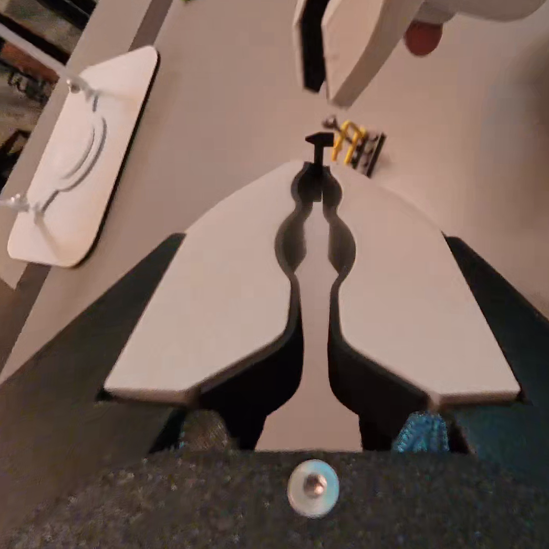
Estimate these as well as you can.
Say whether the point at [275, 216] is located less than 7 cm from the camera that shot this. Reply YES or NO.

NO

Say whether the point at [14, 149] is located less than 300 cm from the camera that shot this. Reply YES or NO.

YES

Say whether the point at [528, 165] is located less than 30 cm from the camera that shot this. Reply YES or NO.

YES

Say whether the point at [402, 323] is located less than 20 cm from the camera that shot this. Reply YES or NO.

YES

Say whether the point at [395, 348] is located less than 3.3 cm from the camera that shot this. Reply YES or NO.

NO

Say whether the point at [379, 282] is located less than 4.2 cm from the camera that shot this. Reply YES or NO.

NO

